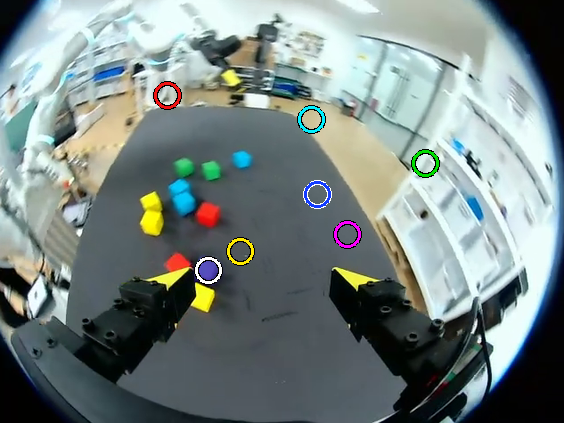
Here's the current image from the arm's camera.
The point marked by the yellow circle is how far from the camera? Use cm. 31.7 centimetres
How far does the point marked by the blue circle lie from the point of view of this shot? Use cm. 47.0 centimetres
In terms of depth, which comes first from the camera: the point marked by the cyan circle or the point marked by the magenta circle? the point marked by the magenta circle
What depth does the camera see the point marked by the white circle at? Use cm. 24.9 centimetres
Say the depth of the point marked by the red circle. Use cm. 208.2 centimetres
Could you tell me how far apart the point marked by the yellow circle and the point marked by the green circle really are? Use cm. 151.7 centimetres
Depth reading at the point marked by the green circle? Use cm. 112.8 centimetres
